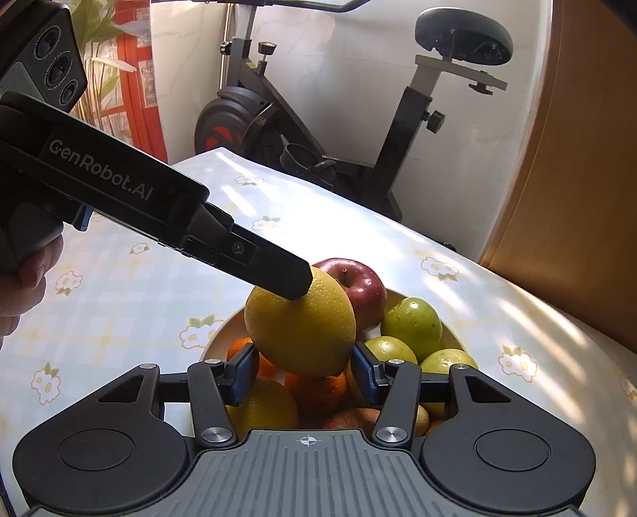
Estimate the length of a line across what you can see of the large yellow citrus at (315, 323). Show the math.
Real size ≈ 4.7 cm
Edge pixels: (254, 345), (352, 311)
Size in pixels = √((352 - 254)² + (345 - 311)²) = 104 px
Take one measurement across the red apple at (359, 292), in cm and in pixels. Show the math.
Real size ≈ 5.6 cm
Edge pixels: (337, 258), (379, 323)
Size in pixels = √((379 - 337)² + (323 - 258)²) = 77 px
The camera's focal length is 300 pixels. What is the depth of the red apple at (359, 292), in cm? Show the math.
Distance = focal length · real size / size in pixels = 300 · 5.6 / 77 = 21.8 cm
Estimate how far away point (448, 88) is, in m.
0.682
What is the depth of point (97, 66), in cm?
46.1
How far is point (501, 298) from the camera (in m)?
0.276
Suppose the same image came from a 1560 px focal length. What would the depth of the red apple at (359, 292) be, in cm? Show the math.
Distance = focal length · real size / size in pixels = 1560 · 5.6 / 77 = 113.5 cm
